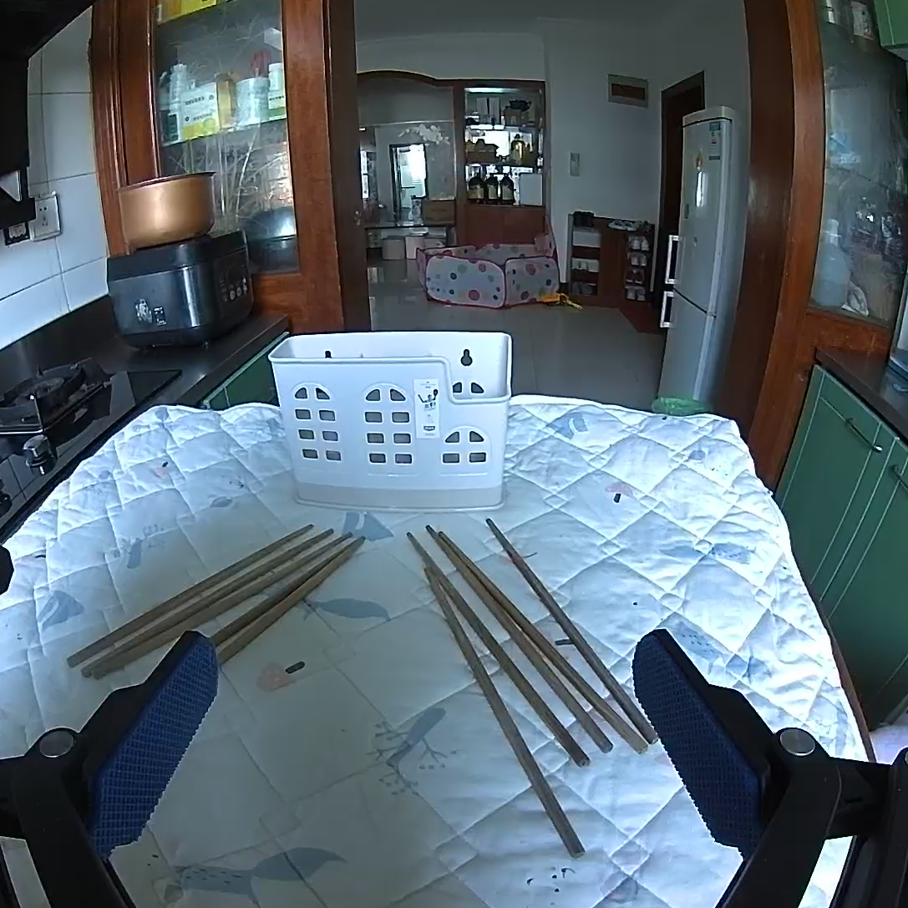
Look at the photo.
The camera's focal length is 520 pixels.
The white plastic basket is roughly 18.8 cm across.
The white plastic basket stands 13.8 cm high.
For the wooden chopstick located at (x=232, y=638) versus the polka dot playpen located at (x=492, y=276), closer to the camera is the wooden chopstick.
